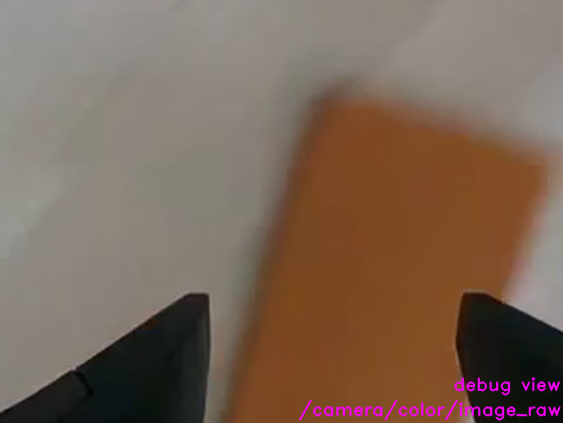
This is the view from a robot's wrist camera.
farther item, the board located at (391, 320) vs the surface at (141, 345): board located at (391, 320)
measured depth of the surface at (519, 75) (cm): 26.4
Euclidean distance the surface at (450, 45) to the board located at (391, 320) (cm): 11.4
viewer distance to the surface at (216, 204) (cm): 22.9
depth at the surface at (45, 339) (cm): 21.7
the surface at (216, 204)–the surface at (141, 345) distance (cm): 14.9
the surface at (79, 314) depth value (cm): 22.0
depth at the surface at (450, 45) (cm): 24.8
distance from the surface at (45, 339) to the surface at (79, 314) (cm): 1.5
